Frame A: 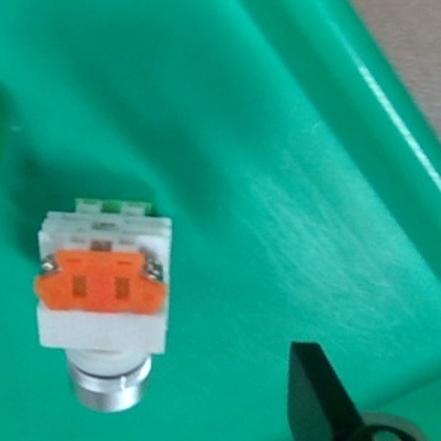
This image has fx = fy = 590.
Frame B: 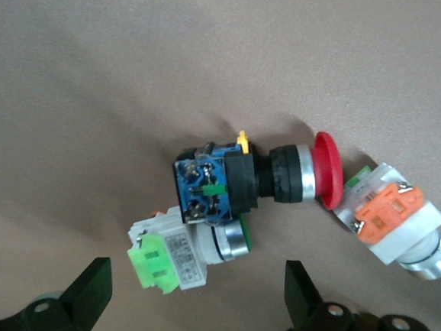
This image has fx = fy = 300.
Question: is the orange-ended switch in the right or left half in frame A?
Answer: Left.

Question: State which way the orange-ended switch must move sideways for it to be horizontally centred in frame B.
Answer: Left.

